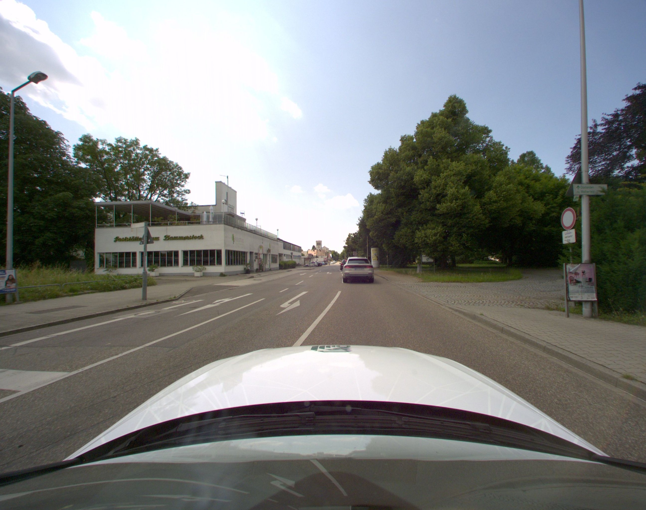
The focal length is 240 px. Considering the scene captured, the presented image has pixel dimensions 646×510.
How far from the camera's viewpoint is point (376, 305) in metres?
7.71

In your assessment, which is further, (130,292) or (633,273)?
(130,292)

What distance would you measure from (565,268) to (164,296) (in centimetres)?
1432

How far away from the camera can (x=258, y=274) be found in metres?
26.5

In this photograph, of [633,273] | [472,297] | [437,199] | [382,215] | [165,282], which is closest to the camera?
[633,273]

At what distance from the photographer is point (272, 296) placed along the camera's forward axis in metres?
10.3

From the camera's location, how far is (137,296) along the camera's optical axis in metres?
11.0

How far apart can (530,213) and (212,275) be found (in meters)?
28.4

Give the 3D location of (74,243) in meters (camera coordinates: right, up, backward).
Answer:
(-27.86, 1.10, -26.66)

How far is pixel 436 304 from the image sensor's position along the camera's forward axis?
7810 mm

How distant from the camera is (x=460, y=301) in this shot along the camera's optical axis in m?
8.07

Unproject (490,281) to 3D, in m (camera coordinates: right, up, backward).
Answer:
(10.03, -1.69, -14.85)

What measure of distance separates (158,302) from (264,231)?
2646 cm

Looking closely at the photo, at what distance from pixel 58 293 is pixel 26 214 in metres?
23.1

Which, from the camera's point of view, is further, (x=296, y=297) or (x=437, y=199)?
(x=437, y=199)

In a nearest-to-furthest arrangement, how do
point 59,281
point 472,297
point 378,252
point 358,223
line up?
point 472,297 → point 59,281 → point 378,252 → point 358,223

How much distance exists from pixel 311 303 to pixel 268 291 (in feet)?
16.5

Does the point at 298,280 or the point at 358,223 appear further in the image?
the point at 358,223

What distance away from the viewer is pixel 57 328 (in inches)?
243

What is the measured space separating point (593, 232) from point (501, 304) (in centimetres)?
285

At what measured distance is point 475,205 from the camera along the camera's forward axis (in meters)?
18.0

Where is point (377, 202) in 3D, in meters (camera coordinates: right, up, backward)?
(4.98, 5.04, -24.27)

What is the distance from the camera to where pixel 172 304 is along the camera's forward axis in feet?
31.4
